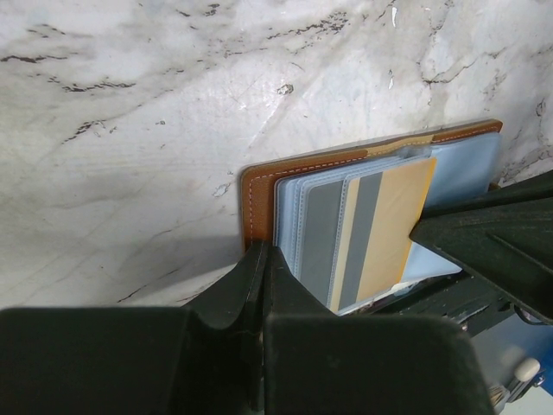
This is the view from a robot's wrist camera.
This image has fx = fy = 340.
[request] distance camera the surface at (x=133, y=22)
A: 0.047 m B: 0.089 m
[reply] B
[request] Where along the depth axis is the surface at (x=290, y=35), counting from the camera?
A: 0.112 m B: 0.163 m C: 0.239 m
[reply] A
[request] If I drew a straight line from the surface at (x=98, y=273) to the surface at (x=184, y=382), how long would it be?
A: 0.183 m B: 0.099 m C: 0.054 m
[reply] B
